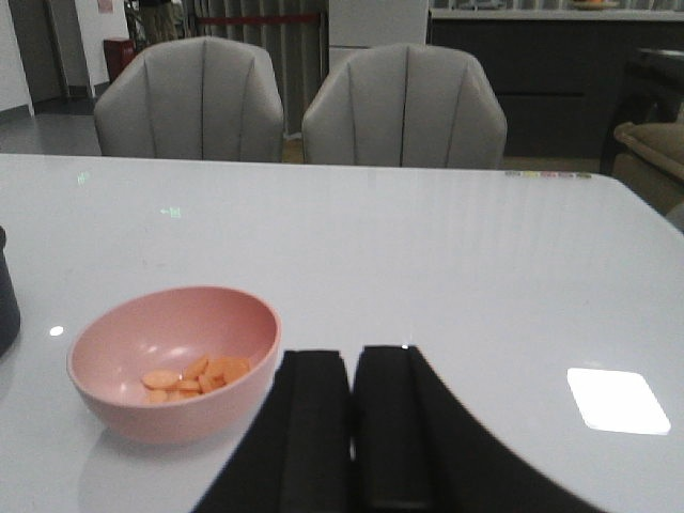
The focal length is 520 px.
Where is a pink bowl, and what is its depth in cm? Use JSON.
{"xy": [165, 328], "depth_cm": 40.6}
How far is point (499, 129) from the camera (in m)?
1.152
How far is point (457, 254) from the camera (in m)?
0.606
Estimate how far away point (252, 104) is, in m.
1.289
